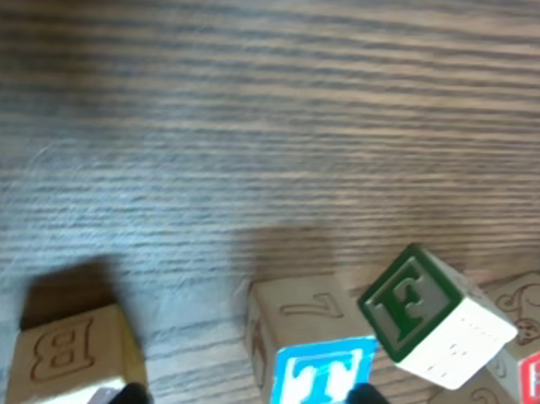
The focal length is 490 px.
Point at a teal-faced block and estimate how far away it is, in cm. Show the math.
Position in the image: (442, 328)
Edges: (384, 273), (479, 368)
Apparent span = √((479 − 384)² + (368 − 273)²) = 134 px
Physical span ≈ 4.2 cm
Depth = focal length × physical span ÷ apparent span = 490 × 4.2 ÷ 134 = 15.4 cm
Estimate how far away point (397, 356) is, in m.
0.145
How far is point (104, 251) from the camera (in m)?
0.136
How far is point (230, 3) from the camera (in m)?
0.110
